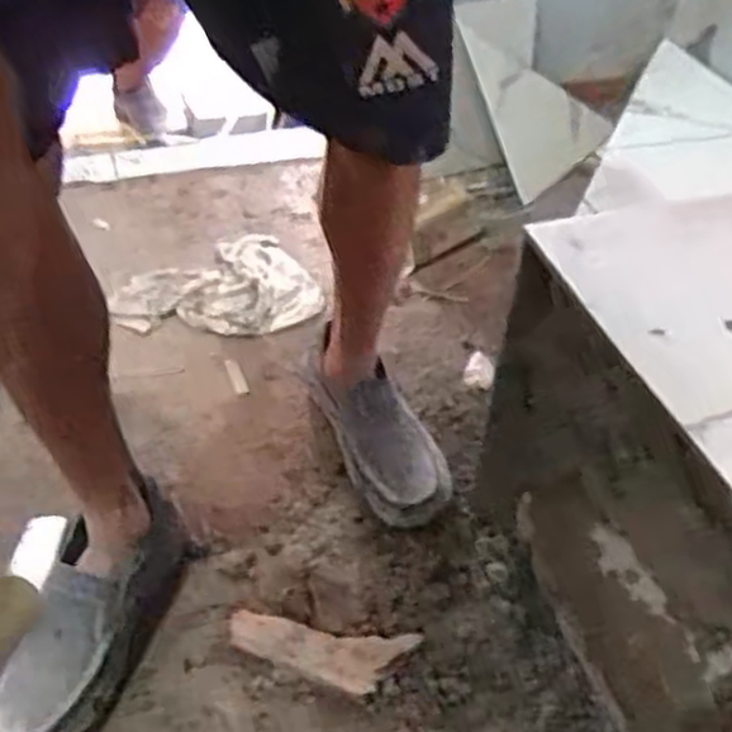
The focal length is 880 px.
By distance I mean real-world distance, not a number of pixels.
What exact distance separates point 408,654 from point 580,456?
249 mm

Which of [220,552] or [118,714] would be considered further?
[220,552]

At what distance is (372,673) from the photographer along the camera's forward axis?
0.771m

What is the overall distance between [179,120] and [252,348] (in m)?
0.850

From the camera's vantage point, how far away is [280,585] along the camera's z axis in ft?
2.759

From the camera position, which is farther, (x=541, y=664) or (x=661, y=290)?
(x=541, y=664)

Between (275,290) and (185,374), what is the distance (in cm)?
16.9

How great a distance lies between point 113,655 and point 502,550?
1.198 feet

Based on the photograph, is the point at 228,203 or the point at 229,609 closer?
the point at 229,609

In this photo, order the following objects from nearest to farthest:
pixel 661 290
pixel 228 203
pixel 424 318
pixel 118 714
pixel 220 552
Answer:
1. pixel 661 290
2. pixel 118 714
3. pixel 220 552
4. pixel 424 318
5. pixel 228 203

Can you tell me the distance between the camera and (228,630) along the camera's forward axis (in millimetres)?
795

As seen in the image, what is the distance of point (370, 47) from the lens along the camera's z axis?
60.9 cm

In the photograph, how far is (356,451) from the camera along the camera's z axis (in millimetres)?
904

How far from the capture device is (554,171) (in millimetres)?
1386

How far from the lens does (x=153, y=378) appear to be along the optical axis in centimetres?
107.3

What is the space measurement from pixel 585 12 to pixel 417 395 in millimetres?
681

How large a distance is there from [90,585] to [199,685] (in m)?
0.130

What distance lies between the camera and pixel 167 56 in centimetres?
173.1

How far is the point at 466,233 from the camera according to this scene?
123.0 cm

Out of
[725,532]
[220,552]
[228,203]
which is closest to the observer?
[725,532]

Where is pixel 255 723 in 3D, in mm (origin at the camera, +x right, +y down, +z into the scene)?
(-94, 304, 738)

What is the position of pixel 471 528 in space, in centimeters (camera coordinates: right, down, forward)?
(10.7, 16.4, 88.2)

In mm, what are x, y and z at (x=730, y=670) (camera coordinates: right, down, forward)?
(240, 201, 573)
